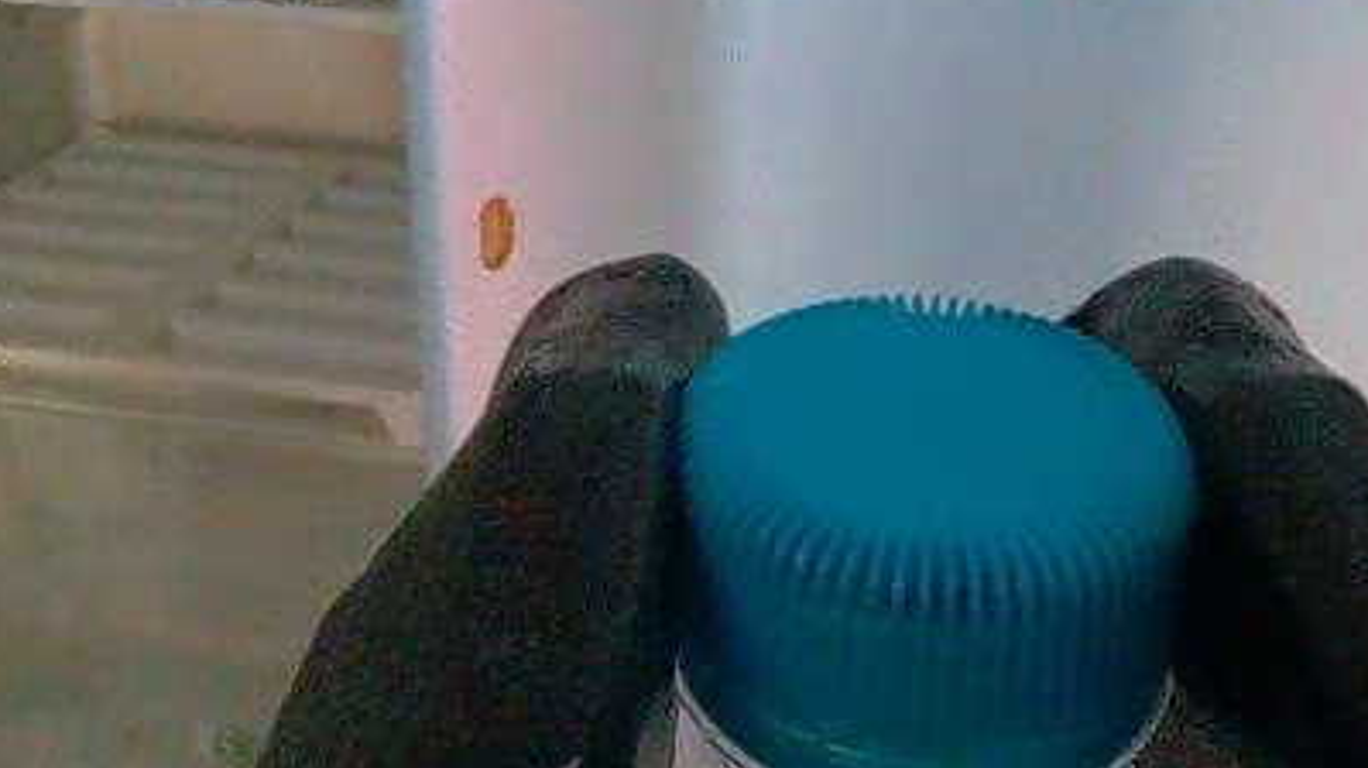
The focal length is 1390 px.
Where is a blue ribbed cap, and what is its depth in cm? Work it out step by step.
Position in the image: (944, 492)
Endpoints: (685, 555), (1182, 562)
Apparent size = √((1182 - 685)² + (562 - 555)²) = 497 px
Actual size ≈ 2.6 cm
Depth = focal length · actual size / apparent size = 1390 · 2.6 / 497 = 7.3 cm
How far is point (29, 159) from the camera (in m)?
0.739
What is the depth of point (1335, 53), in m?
0.211
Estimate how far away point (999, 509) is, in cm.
6.9
